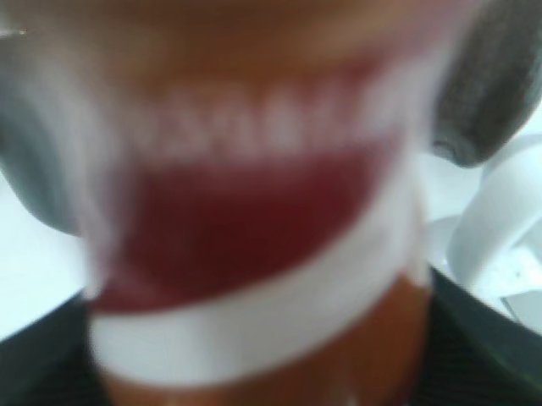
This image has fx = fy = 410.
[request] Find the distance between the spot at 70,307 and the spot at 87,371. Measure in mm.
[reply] 22
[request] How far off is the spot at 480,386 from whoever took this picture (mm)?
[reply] 58
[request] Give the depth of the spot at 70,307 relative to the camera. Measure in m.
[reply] 0.084
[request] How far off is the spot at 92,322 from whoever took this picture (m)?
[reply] 0.079
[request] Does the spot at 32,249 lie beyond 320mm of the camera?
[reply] no
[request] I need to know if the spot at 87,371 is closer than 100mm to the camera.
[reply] yes
